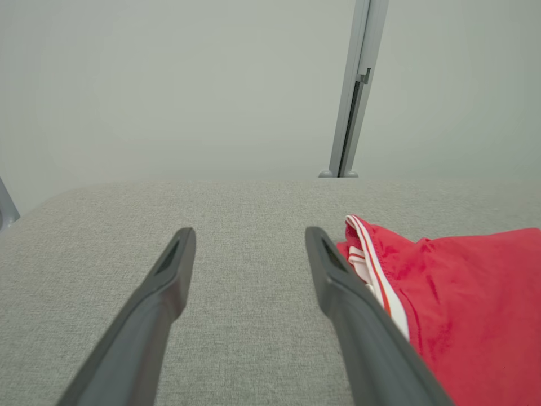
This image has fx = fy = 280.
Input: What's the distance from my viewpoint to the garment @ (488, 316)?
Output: 183 mm.
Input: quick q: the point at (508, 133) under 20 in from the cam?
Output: No.
